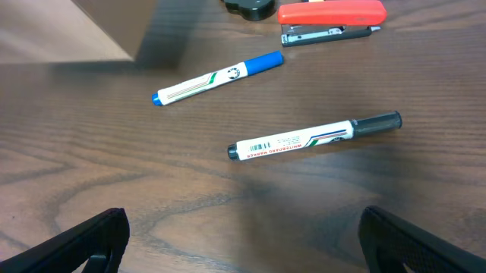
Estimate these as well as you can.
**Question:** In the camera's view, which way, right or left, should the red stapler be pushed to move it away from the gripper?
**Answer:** Right.

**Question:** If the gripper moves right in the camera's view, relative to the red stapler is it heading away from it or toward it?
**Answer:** Toward it.

